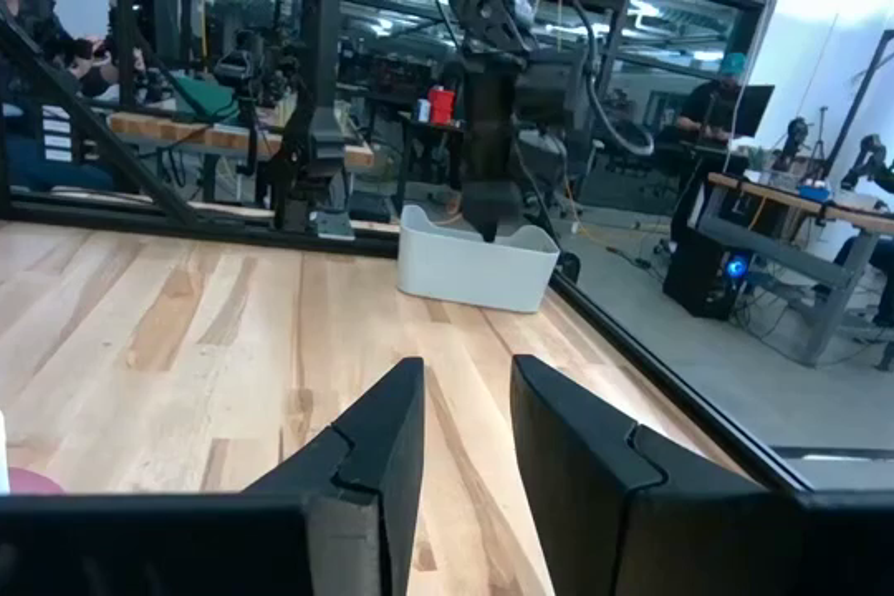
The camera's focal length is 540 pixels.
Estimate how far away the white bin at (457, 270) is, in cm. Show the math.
True span ≈ 18.1 cm
Edge pixels: (399, 247), (549, 273)
Span in the image = √((549 - 399)² + (273 - 247)²) = 152 px
Distance from the camera = focal length × true span / span in the image = 540 × 18.1 / 152 = 64.3 cm
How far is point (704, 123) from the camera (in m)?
3.995
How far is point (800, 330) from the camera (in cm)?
311.2
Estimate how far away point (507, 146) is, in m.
0.571
